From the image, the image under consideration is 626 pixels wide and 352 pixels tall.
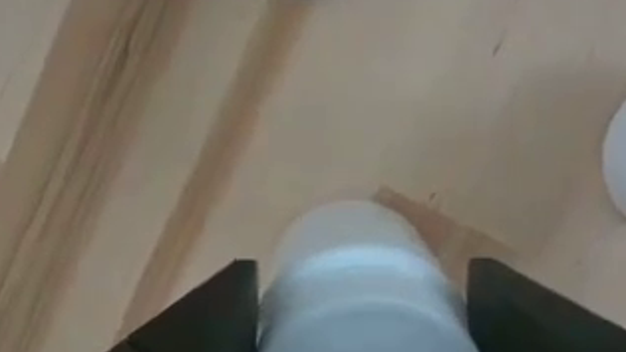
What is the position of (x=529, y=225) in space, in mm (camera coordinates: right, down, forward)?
(53, 12, 158)

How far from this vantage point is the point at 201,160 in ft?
0.521

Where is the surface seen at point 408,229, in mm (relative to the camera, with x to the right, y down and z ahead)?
(21, 12, 146)

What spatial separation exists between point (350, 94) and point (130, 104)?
0.054m

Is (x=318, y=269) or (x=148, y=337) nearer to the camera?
(x=148, y=337)

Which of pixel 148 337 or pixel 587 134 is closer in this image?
pixel 148 337

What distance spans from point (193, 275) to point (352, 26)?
0.073 m

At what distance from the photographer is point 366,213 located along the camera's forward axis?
149mm

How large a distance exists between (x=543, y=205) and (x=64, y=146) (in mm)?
119

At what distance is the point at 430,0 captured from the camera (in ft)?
0.495

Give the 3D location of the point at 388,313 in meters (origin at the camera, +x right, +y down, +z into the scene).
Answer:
(0.010, 0.019, 0.090)

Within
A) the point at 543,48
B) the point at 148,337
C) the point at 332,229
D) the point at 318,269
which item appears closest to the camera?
the point at 148,337

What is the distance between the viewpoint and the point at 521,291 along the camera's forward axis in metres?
0.092

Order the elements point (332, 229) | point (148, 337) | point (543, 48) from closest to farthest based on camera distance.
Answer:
point (148, 337) < point (332, 229) < point (543, 48)

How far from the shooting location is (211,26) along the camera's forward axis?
0.154 m

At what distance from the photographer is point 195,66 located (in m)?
0.155

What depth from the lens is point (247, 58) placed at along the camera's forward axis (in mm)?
155

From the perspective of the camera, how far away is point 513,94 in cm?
15.4

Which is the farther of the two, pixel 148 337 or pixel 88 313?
pixel 88 313

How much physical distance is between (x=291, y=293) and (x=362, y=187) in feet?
0.206

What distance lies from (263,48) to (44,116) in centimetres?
5.7

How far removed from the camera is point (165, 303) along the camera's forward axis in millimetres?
165
